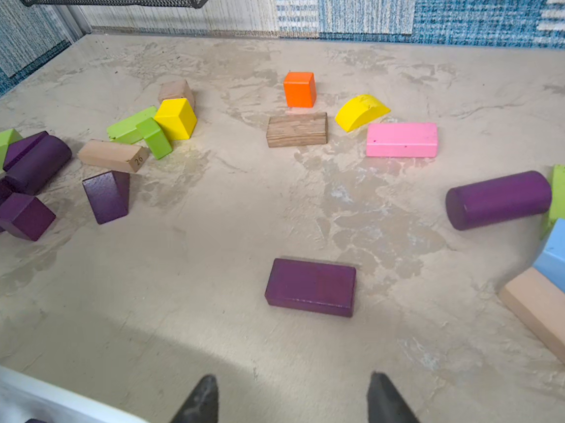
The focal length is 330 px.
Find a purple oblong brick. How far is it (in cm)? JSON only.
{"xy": [309, 286], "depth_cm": 22.6}
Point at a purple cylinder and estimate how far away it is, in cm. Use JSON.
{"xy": [496, 199], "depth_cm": 22.9}
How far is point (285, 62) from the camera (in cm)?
43.6
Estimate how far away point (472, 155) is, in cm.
29.1
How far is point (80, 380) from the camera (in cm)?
22.7
